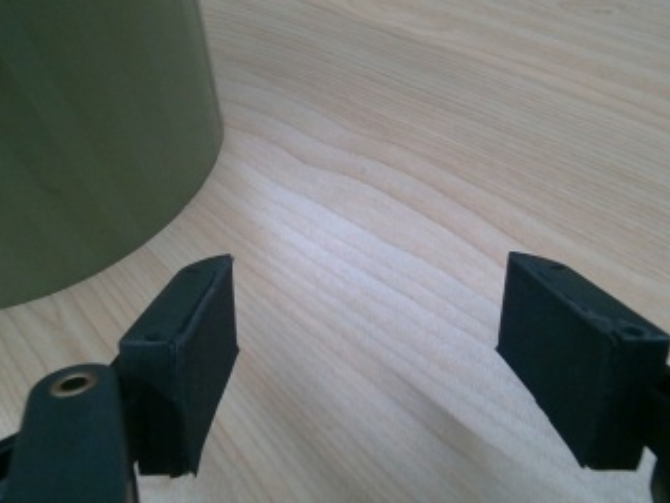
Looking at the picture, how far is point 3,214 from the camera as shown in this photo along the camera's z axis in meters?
0.13

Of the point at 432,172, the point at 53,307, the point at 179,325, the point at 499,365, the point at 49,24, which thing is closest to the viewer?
the point at 179,325

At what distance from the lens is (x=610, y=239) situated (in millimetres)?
154

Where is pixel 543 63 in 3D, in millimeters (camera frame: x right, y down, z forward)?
(101, -91, 221)

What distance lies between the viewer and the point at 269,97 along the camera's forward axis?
0.719 ft

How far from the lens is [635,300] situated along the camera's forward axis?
0.457ft

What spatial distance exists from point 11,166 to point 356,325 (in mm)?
107

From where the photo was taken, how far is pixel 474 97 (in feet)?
0.68

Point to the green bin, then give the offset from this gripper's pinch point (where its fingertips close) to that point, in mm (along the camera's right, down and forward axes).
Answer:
(34, 135), offset (-89, -38, 8)

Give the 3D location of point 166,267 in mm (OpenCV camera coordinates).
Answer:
(-60, 6, 160)

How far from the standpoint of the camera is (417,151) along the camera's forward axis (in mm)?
188

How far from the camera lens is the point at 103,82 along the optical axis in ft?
0.42

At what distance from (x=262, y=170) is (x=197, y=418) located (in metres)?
0.13

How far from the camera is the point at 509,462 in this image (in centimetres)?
11.5

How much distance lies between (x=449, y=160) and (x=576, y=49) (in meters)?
0.11

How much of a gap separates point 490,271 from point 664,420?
86 millimetres

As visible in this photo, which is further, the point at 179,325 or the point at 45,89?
the point at 45,89

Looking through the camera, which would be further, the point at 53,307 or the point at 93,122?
the point at 53,307
